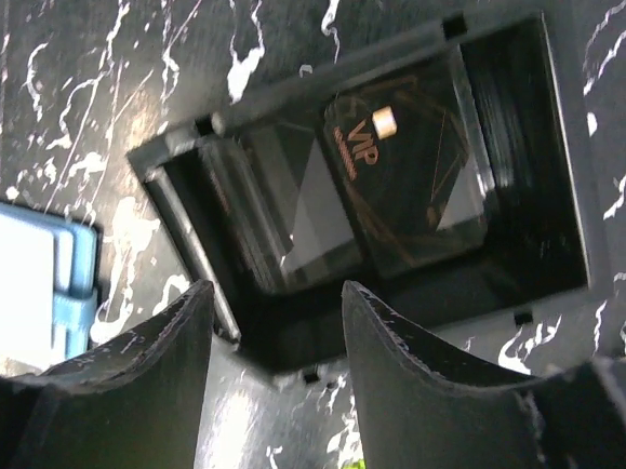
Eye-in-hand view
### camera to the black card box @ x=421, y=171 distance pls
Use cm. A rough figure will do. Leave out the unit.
22

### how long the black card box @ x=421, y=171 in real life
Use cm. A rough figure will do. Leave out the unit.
16

